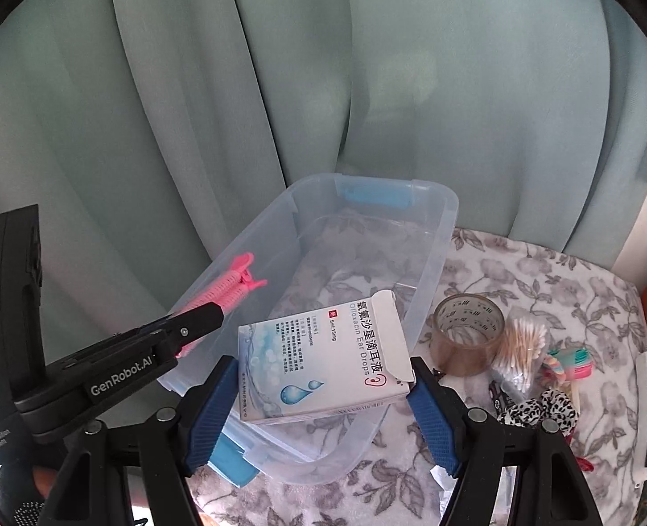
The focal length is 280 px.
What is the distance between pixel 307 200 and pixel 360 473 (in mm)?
331

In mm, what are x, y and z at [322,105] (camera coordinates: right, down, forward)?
(0, -221, 337)

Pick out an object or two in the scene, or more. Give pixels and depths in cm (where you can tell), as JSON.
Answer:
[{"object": "clear plastic bin", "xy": [441, 256]}, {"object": "floral cloth", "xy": [537, 274], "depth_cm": 33.0}]

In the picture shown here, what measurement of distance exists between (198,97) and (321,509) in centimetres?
48.5

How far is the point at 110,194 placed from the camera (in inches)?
9.84

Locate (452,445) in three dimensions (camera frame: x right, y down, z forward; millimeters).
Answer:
(37, 50, 58)

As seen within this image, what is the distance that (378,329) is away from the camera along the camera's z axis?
4.19 inches

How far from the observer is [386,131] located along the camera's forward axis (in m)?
0.333

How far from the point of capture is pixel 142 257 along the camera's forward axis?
0.311 m

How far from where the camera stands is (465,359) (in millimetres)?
247

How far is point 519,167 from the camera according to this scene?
0.285m

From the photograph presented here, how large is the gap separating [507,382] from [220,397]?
10.42 inches

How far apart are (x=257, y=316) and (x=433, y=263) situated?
237mm

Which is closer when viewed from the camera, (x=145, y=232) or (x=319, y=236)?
(x=145, y=232)

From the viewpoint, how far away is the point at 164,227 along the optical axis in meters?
0.329

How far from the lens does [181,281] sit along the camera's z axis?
0.378 metres

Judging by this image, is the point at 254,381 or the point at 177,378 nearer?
the point at 254,381
